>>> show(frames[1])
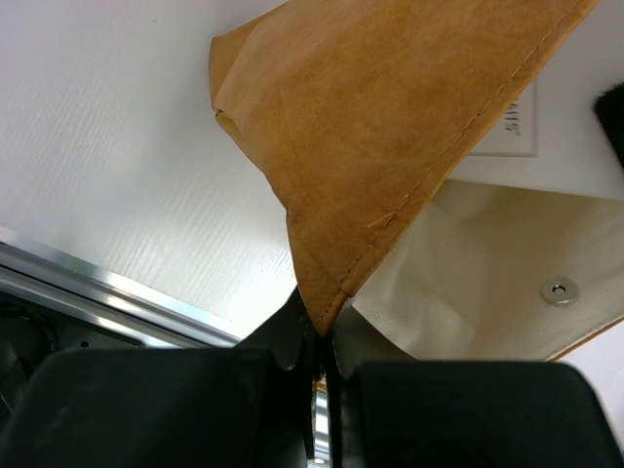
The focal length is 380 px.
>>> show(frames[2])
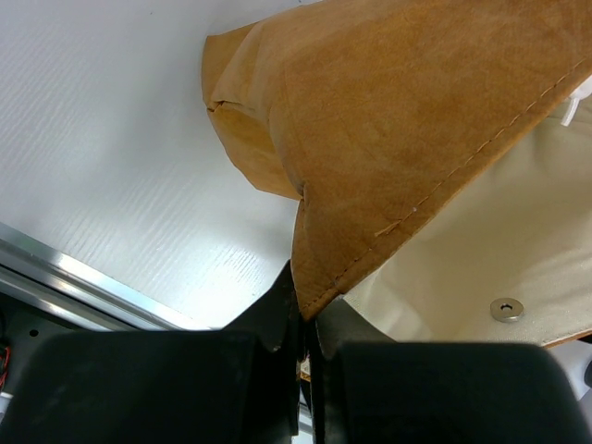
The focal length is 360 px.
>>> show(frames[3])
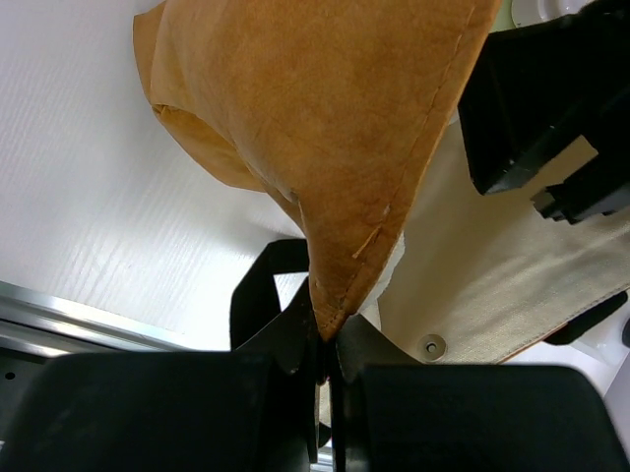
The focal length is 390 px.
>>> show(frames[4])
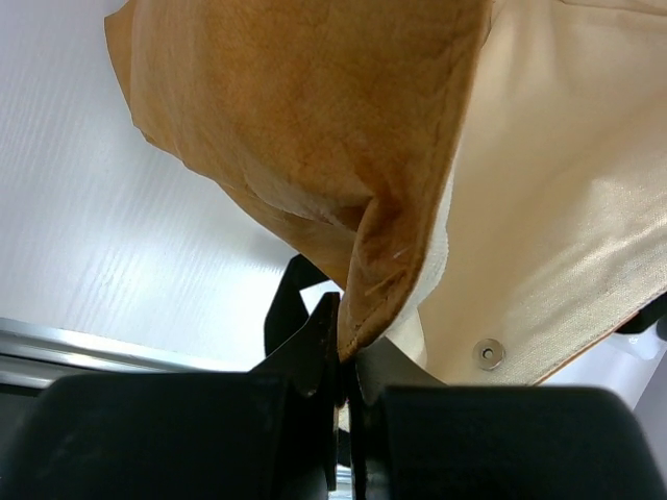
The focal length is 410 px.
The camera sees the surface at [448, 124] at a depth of 7.4 centimetres.
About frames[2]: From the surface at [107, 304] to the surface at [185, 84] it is 20.8 centimetres.
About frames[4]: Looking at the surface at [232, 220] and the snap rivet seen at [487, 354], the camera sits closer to the snap rivet seen at [487, 354].
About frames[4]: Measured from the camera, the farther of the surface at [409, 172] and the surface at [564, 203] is the surface at [564, 203].
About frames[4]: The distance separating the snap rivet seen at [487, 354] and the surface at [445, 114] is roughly 14.2 centimetres.
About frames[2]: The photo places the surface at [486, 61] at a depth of 9.6 centimetres.
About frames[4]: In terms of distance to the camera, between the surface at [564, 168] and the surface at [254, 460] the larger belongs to the surface at [564, 168].
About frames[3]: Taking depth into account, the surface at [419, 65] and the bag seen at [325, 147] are 2.6 centimetres apart.
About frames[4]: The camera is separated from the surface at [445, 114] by 7.3 centimetres.
